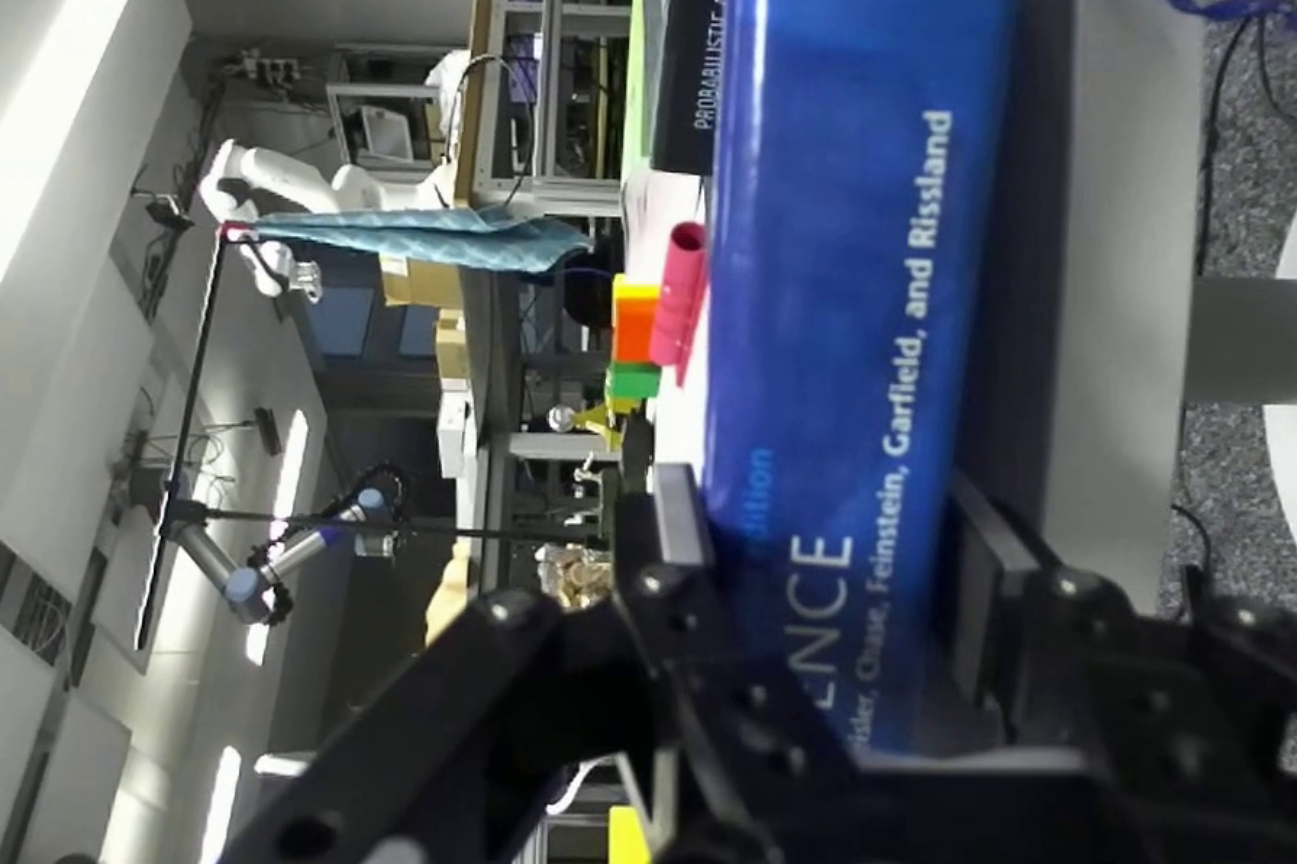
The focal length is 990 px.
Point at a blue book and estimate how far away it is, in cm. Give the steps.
Pixel: (847, 248)
Edge pixels: (710, 292), (971, 321)
Apparent size = sqrt((971 - 710)**2 + (321 - 292)**2) = 263 px
Physical size ~ 3.4 cm
Distance = focal length * physical size / apparent size = 990 * 3.4 / 263 = 12.8 cm
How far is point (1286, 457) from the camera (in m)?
1.103
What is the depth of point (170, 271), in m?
4.276
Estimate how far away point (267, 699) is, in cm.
506.9
